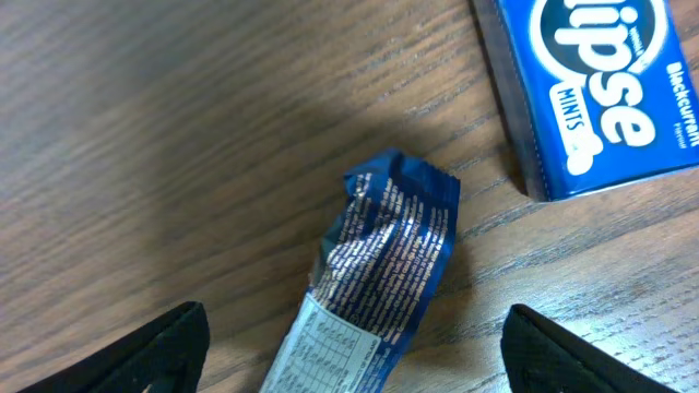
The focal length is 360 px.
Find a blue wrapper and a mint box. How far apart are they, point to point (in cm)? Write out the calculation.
Blue wrapper: pixel (382, 247), depth ≈ 9.2 cm
Mint box: pixel (595, 87), depth ≈ 8.6 cm
Difference across the image ≈ 6.6 cm
Depth difference = 9.2 - 8.6 = 0.6 cm
Distance = sqrt(difference across the image^2 + depth difference^2) = sqrt(6.6^2 + 0.6^2) = 6.6 cm
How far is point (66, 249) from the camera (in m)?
0.133
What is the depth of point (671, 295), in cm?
10.4
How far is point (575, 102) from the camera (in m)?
0.087
